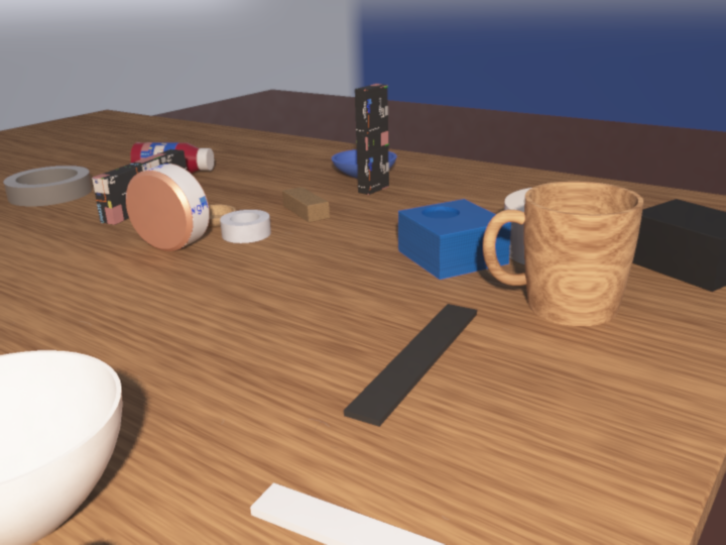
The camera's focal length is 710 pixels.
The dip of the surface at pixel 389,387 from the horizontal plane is 0°.
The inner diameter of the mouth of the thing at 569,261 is 81 mm.
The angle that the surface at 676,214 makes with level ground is 0°.
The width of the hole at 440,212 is 37 mm.
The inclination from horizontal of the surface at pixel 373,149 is 90°.
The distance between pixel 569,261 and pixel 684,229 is 149 mm.
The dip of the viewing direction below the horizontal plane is 23°.
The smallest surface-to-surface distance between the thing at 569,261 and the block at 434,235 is 55 mm.
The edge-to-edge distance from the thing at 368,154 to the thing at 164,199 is 228 mm.
